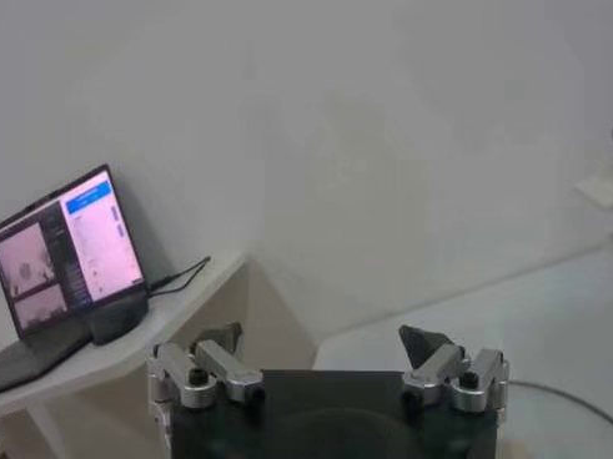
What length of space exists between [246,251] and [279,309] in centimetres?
12.6

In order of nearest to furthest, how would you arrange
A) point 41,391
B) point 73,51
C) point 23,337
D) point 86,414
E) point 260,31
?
point 41,391 < point 260,31 < point 73,51 < point 23,337 < point 86,414

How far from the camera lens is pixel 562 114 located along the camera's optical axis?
1.894 feet

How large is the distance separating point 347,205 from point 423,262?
15.8cm

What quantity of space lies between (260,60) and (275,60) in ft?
0.083

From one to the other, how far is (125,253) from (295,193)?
33.2 centimetres

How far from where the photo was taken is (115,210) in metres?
0.747

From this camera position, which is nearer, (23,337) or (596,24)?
(596,24)

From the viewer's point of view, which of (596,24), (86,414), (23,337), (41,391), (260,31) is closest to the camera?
(41,391)

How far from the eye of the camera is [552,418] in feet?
1.241

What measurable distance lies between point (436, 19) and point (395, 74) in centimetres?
9.1

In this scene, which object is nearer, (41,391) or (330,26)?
(41,391)

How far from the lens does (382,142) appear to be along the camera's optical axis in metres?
0.646

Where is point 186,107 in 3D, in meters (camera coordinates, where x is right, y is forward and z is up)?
(-0.206, 0.706, 0.209)

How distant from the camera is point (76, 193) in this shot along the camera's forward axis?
77.6cm

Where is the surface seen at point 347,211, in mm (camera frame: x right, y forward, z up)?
(69, 689, 30)

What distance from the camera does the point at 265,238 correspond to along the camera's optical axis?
738mm

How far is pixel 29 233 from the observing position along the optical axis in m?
0.826

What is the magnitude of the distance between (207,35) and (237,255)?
0.368 meters

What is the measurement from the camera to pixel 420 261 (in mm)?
681

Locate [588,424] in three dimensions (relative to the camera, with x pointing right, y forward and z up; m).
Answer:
(0.248, 0.356, -0.171)

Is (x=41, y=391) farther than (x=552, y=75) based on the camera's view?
No

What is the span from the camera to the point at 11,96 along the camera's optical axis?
0.778 meters
